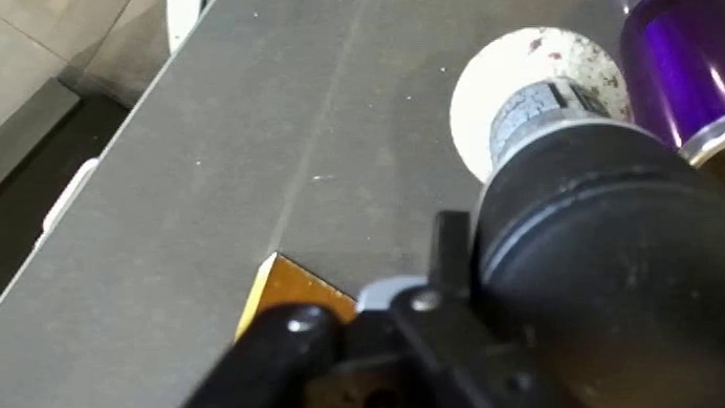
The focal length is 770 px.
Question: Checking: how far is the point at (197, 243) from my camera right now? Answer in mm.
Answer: 529 millimeters or so.

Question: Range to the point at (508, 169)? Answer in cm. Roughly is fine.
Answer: It's 16 centimeters away.

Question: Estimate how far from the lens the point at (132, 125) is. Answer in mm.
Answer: Close to 482 millimeters.

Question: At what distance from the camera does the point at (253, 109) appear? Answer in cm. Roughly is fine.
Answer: Close to 46 centimeters.

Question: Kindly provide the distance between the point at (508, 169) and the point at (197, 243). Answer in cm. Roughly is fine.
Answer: About 40 centimeters.

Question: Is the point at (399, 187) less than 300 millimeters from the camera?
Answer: Nope.

